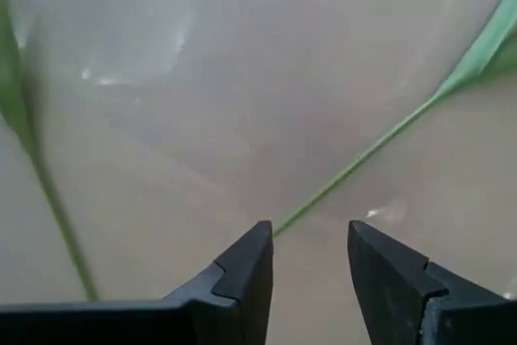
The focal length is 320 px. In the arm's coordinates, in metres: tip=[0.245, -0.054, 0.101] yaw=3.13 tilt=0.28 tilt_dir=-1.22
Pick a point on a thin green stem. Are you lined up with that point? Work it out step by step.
Thin green stem: at (354, 166)
Going straight down, the gripper lands at: (318, 189)
Error right in the image ≈ 0.024 m
Error up in the image ≈ 0.016 m
Image right, in the arm's axes = (cos(yaw), sin(yaw)) = (cos(3.13), sin(3.13)) = (-1.000, 0.012)
Image up, in the arm's axes = (-sin(yaw), cos(yaw)) = (-0.012, -1.000)
Move = error right × image right + error up × image up = 0.024 × (-1.000, 0.012) + 0.016 × (-0.012, -1.000) = (-0.024, -0.016) m
New position = tip + move = (0.245, -0.054) + (-0.024, -0.016) = (0.221, -0.070) m
Length of the move = √((-0.024)² + (-0.016)²) = 0.029 m
Lined up (within 0.02 m)? 0.029 ≥ 0.02, so no
